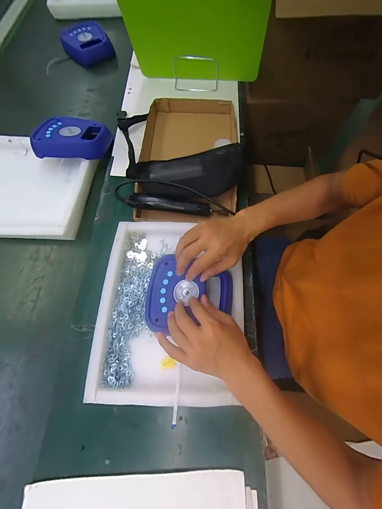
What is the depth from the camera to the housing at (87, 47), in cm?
76.7
